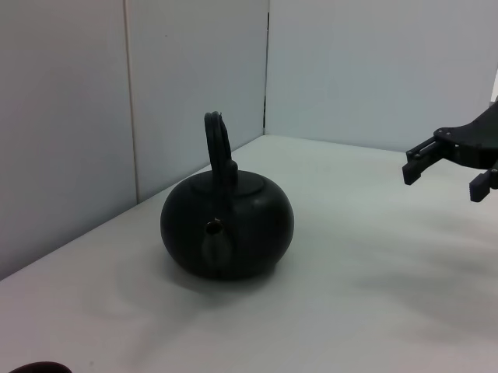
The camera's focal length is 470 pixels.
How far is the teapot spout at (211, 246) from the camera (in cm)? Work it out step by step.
True size ≈ 2.4 cm
Opposite edges: (202, 251), (229, 239)
Apparent size = sqrt((229 - 202)^2 + (251 - 239)^2) = 30 px
Distance from the camera = focal length * true size / apparent size = 470 * 2.4 / 30 = 37.6 cm
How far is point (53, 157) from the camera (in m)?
0.492
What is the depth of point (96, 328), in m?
0.391
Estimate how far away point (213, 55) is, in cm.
72.6
